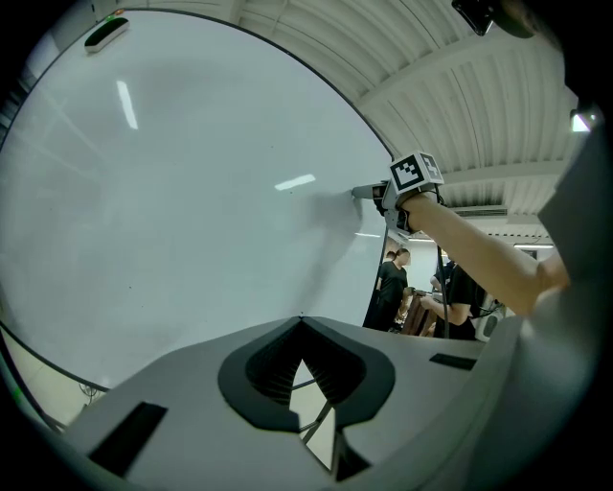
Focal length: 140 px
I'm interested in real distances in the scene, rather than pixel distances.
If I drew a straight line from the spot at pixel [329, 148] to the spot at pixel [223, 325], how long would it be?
About 43.9 cm, straight-line.
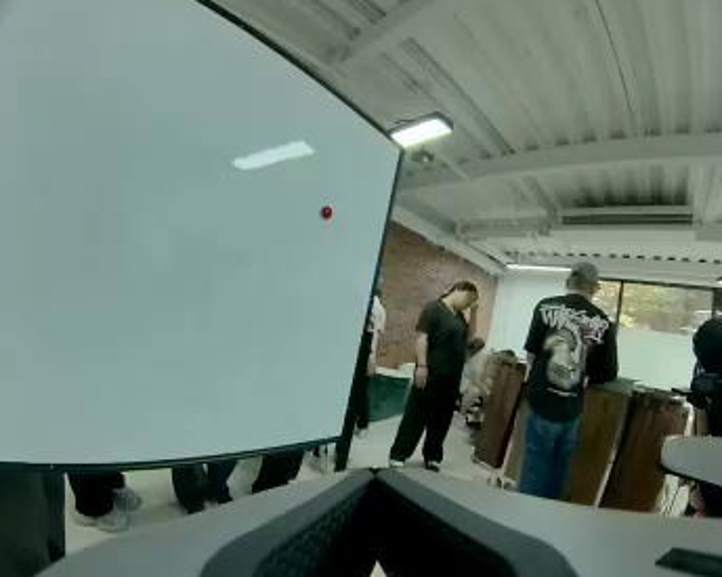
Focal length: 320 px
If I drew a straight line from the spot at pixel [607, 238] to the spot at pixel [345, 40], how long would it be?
About 342.2 cm, straight-line.
